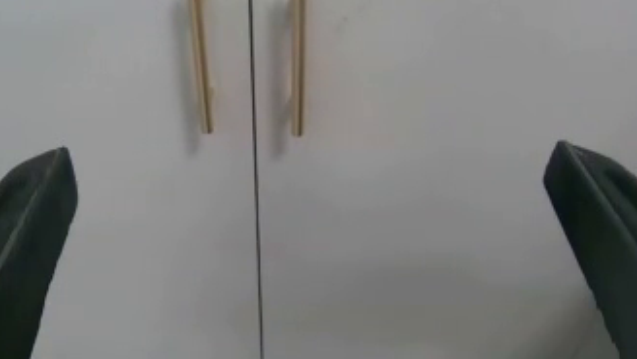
Operator: Checking: how far is point 346,229 from my camera right now in cm? Digits only.
Robot: 69.9
Operator: Checking: how far is the cabinet doors at 37,130 from my camera right now in cm? Digits only.
Robot: 59.0
Operator: Checking: how far is point 344,113 from my camera right now in cm? Digits only.
Robot: 59.5
